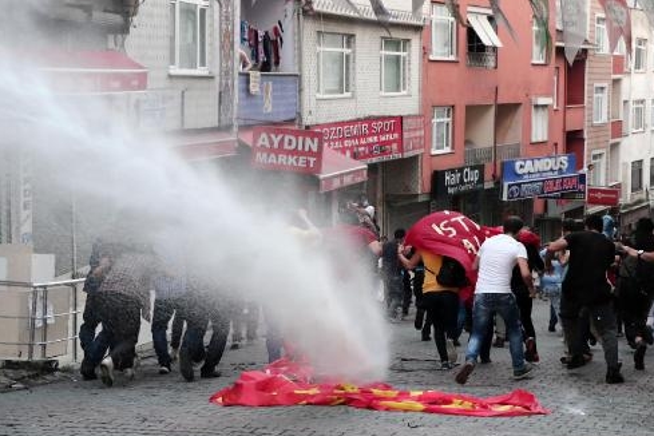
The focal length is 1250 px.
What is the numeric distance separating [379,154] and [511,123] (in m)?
12.6

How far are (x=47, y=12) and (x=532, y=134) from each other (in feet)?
97.3

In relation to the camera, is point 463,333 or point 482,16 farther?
point 482,16

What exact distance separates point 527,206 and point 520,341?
110 ft

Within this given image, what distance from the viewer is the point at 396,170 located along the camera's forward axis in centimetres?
3411

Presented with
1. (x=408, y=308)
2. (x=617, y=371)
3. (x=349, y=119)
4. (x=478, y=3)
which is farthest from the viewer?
(x=478, y=3)

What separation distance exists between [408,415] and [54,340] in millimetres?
4592

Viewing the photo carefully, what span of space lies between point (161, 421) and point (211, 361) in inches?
93.7

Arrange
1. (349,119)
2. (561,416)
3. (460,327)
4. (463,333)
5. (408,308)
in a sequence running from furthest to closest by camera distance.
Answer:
(349,119)
(408,308)
(463,333)
(460,327)
(561,416)

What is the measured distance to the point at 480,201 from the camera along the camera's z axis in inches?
1599

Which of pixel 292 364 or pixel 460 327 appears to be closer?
pixel 292 364

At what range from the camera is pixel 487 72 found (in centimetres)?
3879

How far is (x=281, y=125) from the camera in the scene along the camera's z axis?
25.4 meters

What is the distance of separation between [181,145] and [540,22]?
31.2ft

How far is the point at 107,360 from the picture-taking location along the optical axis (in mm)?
11225

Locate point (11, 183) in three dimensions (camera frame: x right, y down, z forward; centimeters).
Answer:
(-414, -45, 1645)

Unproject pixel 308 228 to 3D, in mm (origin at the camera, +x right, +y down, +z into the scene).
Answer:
(-171, 92, 11414)

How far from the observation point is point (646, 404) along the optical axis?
10.4 metres

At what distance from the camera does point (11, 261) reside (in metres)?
13.0

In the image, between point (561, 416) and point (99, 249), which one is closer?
point (561, 416)

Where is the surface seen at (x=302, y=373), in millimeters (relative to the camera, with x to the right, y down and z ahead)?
(-199, 1287, 10329)

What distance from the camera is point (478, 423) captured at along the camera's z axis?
29.6 feet

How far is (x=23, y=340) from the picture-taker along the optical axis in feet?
40.1
